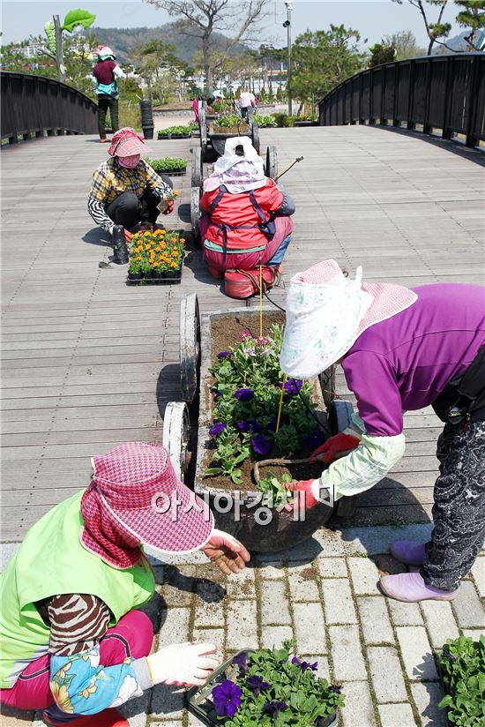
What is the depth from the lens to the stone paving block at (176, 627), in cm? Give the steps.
Opposite edges: (174, 607), (174, 644)
Real size parallel to the image plane ~ 15.1 cm
Size in the image = 644 - 607 = 37 px
Focal length ~ 690 px
Depth = focal length * real size / size in the image = 690 * 15.1 / 37 = 281.6 cm
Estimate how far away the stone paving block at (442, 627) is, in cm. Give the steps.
Opposite edges: (426, 601), (440, 647)
Real size parallel to the image plane ~ 19.8 cm
Size in the image = sqrt((440 - 426)**2 + (647 - 601)**2) = 48 px
Depth = focal length * real size / size in the image = 690 * 19.8 / 48 = 284.6 cm
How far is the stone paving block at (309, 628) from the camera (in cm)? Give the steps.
Opposite edges: (308, 603), (313, 654)
Real size parallel to the image plane ~ 20.8 cm
Size in the image = sqrt((313 - 308)**2 + (654 - 603)**2) = 51 px
Depth = focal length * real size / size in the image = 690 * 20.8 / 51 = 281.4 cm
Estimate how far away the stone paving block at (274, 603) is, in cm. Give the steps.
Opposite edges: (276, 581), (276, 624)
Real size parallel to the image plane ~ 18.4 cm
Size in the image = 624 - 581 = 43 px
Depth = focal length * real size / size in the image = 690 * 18.4 / 43 = 295.3 cm
